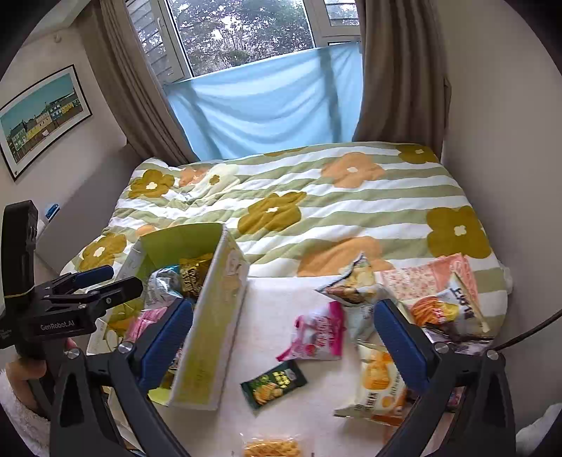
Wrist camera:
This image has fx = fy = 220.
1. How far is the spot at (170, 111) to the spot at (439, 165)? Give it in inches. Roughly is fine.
62
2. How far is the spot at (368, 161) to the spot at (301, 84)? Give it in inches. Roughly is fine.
25
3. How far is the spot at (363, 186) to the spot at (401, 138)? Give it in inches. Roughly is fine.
23
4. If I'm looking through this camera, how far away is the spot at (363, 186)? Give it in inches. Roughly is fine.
31
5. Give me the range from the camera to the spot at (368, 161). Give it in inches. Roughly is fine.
35
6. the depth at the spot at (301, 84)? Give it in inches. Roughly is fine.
40
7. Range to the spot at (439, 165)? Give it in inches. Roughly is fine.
30
